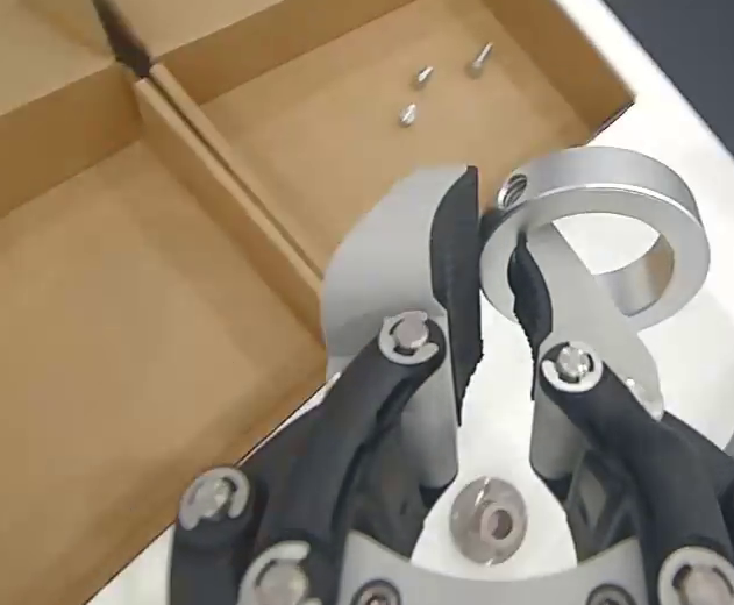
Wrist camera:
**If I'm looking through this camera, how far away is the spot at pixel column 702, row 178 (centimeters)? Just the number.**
52.1

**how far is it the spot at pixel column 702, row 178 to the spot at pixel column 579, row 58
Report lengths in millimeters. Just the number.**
197

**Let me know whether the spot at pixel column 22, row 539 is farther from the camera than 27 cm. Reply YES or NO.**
YES.

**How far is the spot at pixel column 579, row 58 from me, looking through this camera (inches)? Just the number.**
18.0

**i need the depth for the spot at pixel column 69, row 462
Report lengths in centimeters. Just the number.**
36.8

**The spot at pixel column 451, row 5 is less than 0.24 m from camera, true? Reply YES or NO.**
NO.

